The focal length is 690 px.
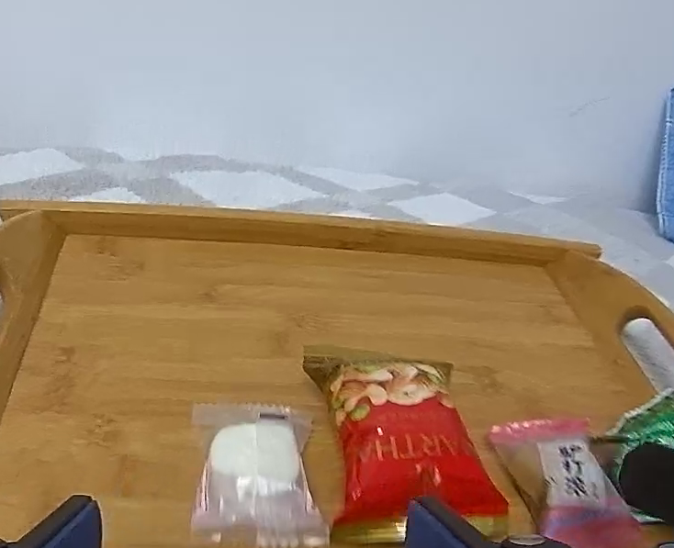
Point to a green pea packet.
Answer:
(657, 433)

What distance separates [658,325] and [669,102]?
0.394 m

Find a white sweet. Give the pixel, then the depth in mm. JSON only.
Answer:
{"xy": [257, 475], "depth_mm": 224}

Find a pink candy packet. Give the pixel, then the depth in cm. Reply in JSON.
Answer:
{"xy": [569, 484], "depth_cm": 23.5}

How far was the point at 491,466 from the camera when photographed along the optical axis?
26.8 centimetres

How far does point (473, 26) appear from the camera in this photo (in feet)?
1.928

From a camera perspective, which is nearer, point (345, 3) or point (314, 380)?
point (314, 380)

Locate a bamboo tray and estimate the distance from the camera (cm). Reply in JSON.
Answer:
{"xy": [170, 314], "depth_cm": 32.5}

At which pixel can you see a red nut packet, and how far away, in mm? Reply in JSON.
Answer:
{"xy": [404, 452], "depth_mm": 225}

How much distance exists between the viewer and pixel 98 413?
0.851 ft

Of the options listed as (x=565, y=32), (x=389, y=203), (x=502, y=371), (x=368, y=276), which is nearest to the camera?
(x=502, y=371)

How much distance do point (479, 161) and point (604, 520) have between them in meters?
0.476

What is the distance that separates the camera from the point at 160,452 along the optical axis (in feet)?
0.810

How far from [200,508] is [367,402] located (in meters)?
0.070

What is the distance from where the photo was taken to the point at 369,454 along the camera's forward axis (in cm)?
22.4

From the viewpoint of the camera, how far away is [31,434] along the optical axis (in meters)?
0.241

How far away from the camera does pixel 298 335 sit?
0.328 metres

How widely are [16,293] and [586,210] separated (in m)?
0.521

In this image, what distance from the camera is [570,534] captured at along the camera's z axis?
22.2 cm

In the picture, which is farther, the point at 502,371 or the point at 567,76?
the point at 567,76

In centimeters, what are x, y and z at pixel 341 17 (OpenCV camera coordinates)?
(0.7, -22.2, 56.8)

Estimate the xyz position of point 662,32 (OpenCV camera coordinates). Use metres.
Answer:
(0.332, -0.248, 0.610)
